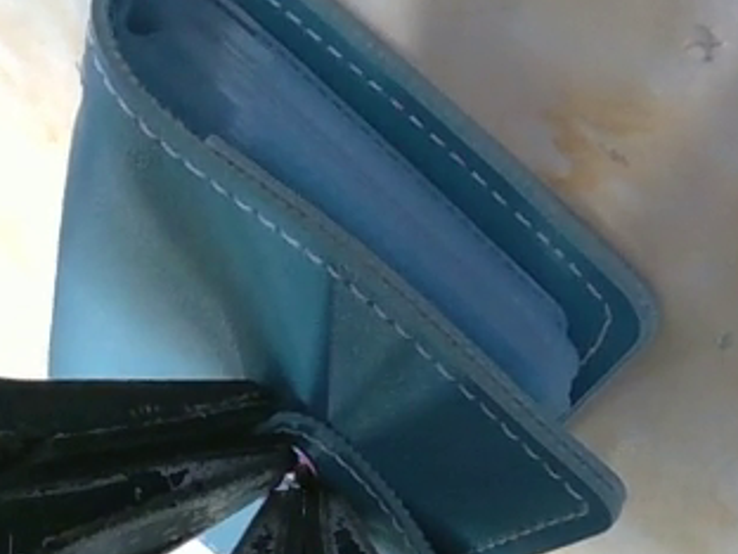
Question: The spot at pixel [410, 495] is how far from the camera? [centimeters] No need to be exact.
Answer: 13 centimeters.

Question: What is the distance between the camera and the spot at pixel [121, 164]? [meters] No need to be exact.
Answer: 0.11 meters.

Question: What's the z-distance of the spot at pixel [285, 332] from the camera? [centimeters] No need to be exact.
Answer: 12 centimeters.

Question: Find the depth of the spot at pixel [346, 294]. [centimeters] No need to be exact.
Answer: 11 centimeters.

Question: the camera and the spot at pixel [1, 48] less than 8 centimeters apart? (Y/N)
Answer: N.

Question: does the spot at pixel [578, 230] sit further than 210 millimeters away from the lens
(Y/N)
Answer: N.

